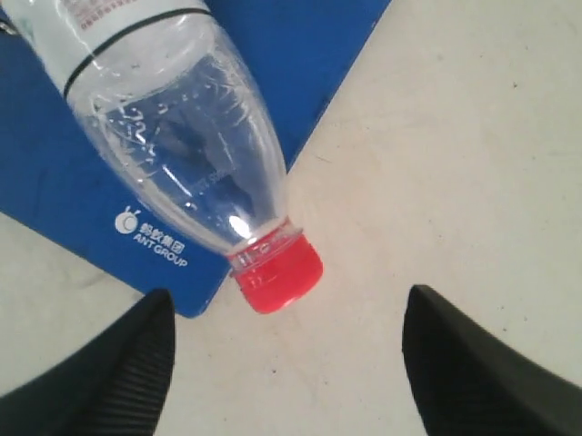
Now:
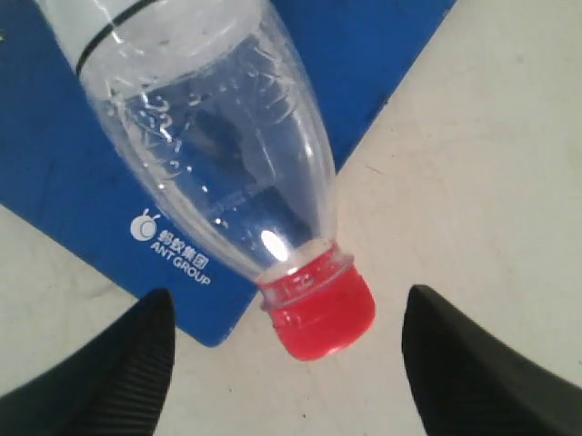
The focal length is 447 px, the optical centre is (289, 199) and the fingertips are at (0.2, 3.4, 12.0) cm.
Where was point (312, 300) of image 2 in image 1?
[269, 262]
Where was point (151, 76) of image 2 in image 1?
[126, 93]
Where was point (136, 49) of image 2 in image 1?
[114, 72]
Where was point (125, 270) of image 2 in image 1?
[112, 259]
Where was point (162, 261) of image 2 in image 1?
[144, 249]
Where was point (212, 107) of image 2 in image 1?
[178, 114]
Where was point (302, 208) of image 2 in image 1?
[258, 191]
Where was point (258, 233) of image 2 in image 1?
[222, 212]
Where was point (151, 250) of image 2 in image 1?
[134, 241]
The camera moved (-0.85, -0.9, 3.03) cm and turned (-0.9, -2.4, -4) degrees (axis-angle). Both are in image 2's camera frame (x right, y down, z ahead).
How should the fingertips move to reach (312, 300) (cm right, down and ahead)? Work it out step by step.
Match in image 1: (269, 262)
Lens distortion: small
With the camera's turn undone = (269, 262) rotated by (0.9, 2.4, 4) degrees = (284, 254)
Disparity in y = 254 - 300 = -46 px
Pixels from centre = 254 - 199 = 55 px
Depth = (focal length * move down - pixels from centre * move ahead) / disparity = (447 * (-0.9) - 55 * 3.03) / (-46) = (-402.3 - 166.65) / (-46) = -568.95 / (-46) = 12.4 cm
Right of the camera = (x - centre x) * depth / focal length = (312 - 289) * 12.4 / 447 = 0.6 cm
Down from the camera = (y - centre y) * depth / focal length = (300 - 199) * 12.4 / 447 = 2.8 cm
From the fingertips = (right, down, depth) - fingertips = (0.6, 2.8, 12.4) - (0.2, 3.4, 12.0) = (0.4, -0.6, 0.4) cm
Between the fingers? maybe
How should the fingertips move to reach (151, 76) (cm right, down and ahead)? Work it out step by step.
Match in image 1: (126, 93)
Lens distortion: small
With the camera's turn undone = (126, 93) rotated by (0.9, 2.4, 4) degrees = (154, 77)
Disparity in x = 154 - 151 = 3 px, too small to triangulate
Depth by eye ≈ 12.4 cm
Right of the camera = (x - centre x) * depth / focal length = (151 - 289) * 12.4 / 447 = -3.8 cm
Down from the camera = (y - centre y) * depth / focal length = (76 - 199) * 12.4 / 447 = -3.4 cm
From the fingertips = (right, down, depth) - fingertips = (-3.8, -3.4, 12.4) - (0.2, 3.4, 12.0) = (-4.0, -6.8, 0.4) cm
Between the fingers? no
